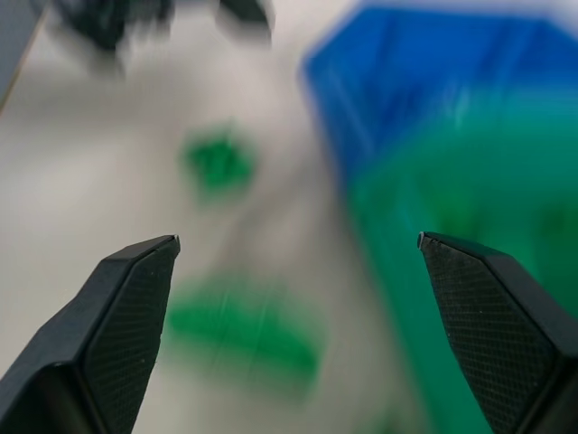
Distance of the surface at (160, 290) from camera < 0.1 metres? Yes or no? Yes
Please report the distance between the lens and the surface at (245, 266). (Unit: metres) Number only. 0.184
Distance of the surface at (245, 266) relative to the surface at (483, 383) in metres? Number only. 0.128
